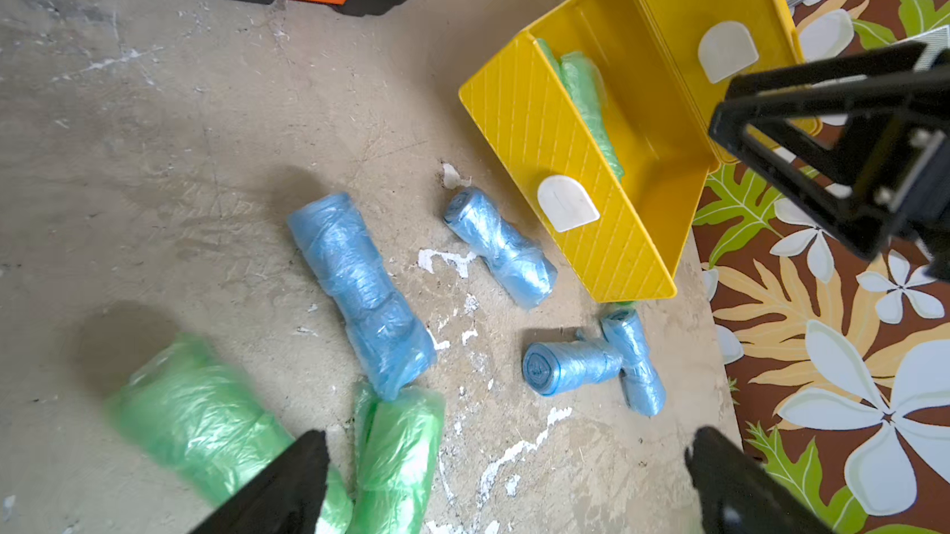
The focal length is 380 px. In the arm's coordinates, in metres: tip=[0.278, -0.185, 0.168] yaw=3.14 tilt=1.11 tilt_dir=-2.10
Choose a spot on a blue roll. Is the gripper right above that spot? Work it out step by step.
Blue roll: at (385, 330)
Going straight down, the gripper lands at: (300, 433)
Error right in the picture ≈ 0.022 m
Error up in the picture ≈ 0.048 m
Picture right, in the arm's axes = (cos(yaw), sin(yaw)) = (cos(3.14), sin(3.14)) = (-1.000, 0.002)
Picture up, in the arm's axes = (-sin(yaw), cos(yaw)) = (-0.002, -1.000)
Move = error right · picture right + error up · picture up = 0.022 · (-1.000, 0.002) + 0.048 · (-0.002, -1.000) = (-0.022, -0.048) m
Goal = tip + move = (0.278, -0.185) + (-0.022, -0.048) = (0.256, -0.233) m
Distance to move = √((-0.022)² + (-0.048)²) = 0.053 m
Lined up (within 0.02 m)? 0.053 ≥ 0.02, so no
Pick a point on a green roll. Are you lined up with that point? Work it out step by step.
Green roll: at (400, 429)
Going straight down, the gripper lands at: (300, 433)
Error right in the picture ≈ 0.039 m
Error up in the picture ≈ 0.001 m
Picture right, in the arm's axes = (cos(yaw), sin(yaw)) = (cos(3.14), sin(3.14)) = (-1.000, 0.002)
Picture up, in the arm's axes = (-sin(yaw), cos(yaw)) = (-0.002, -1.000)
Move = error right · picture right + error up · picture up = 0.039 · (-1.000, 0.002) + 0.001 · (-0.002, -1.000) = (-0.039, -0.001) m
Goal = tip + move = (0.278, -0.185) + (-0.039, -0.001) = (0.239, -0.186) m
Distance to move = √((-0.039)² + (-0.001)²) = 0.039 m
Lined up (within 0.02 m)? 0.039 ≥ 0.02, so no
